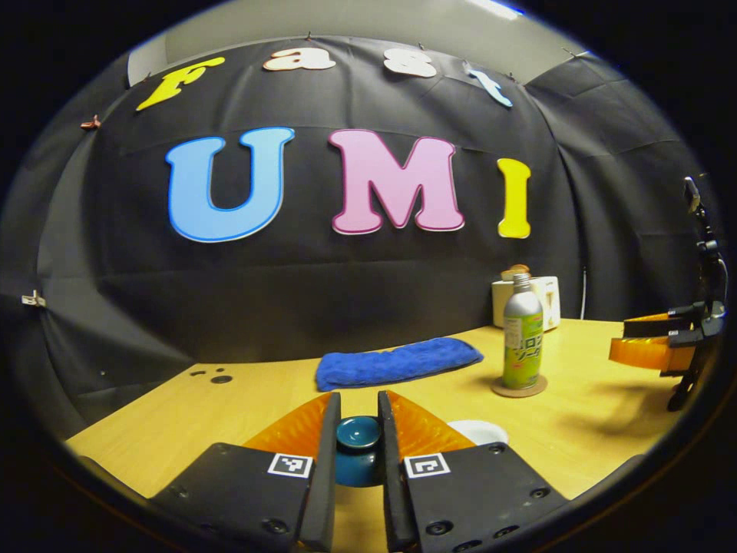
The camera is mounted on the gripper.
Question: Identify the one closer to the camera: the dark teal teacup lid seen at (358, 432) or the spot at (151, 289).
Answer: dark teal teacup lid seen at (358, 432)

Question: What's the distance to the spot at (543, 415) from the camera position? (in cm) Leave out the unit.
Answer: 19.7

Question: Is the spot at (289, 130) less than 80 cm from the camera? Return a boolean.
Answer: true

Question: Determine whether the spot at (381, 164) is positioned at a distance of less than 24 cm from the camera. Return a boolean.
Answer: false

